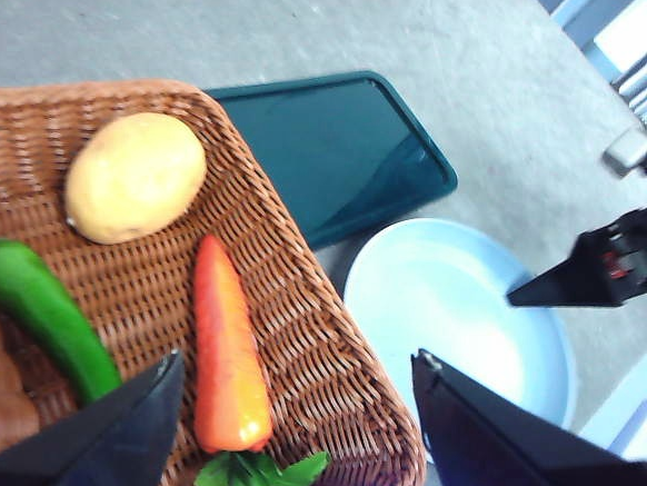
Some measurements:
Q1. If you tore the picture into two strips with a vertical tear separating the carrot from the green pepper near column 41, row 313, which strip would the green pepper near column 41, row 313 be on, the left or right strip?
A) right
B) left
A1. B

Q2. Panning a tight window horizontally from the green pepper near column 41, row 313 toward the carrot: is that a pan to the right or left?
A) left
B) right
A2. B

